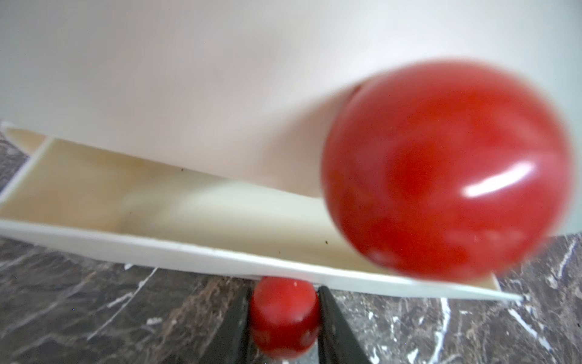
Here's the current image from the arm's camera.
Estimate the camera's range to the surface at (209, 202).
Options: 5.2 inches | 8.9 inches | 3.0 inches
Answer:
5.2 inches
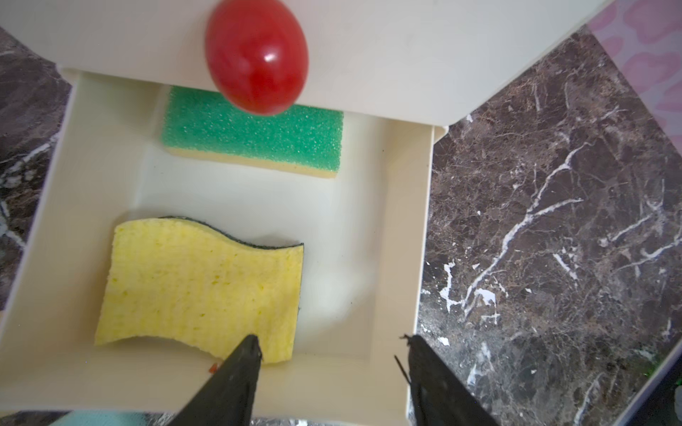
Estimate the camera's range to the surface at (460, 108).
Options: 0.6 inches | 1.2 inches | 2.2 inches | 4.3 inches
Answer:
4.3 inches
